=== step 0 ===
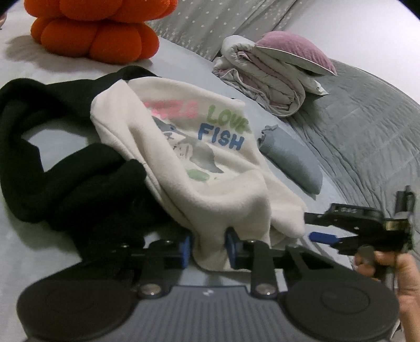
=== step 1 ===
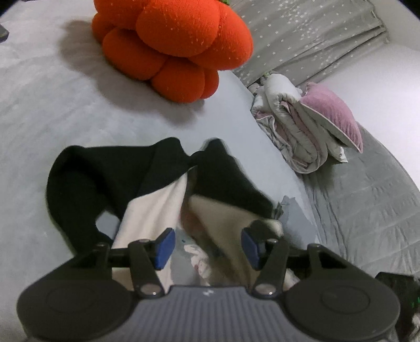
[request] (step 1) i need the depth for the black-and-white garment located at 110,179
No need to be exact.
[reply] 0.17 metres.
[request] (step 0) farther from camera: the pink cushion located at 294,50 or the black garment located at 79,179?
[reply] The pink cushion.
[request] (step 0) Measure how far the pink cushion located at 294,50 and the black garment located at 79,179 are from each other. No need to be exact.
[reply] 0.96 metres.
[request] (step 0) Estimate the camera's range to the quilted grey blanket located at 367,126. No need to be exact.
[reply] 0.66 metres.
